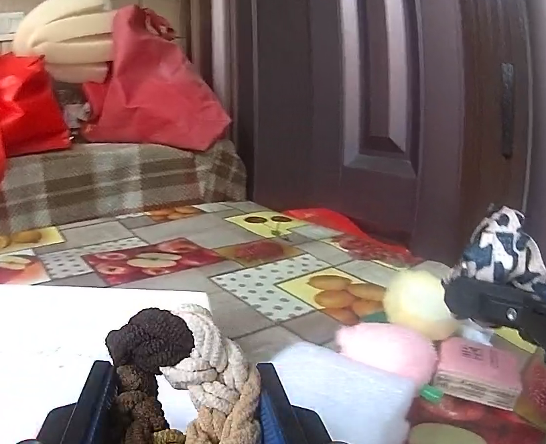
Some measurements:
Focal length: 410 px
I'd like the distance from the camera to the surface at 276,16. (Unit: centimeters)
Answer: It's about 93.3 cm away.
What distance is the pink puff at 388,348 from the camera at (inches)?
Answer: About 10.5 in from the camera.
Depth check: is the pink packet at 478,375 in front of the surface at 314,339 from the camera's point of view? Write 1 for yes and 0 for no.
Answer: 1
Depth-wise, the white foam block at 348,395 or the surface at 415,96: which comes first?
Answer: The white foam block at 348,395 is the nearer one.
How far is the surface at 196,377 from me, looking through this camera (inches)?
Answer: 3.9 in or so.
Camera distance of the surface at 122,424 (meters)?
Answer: The depth is 0.088 m.
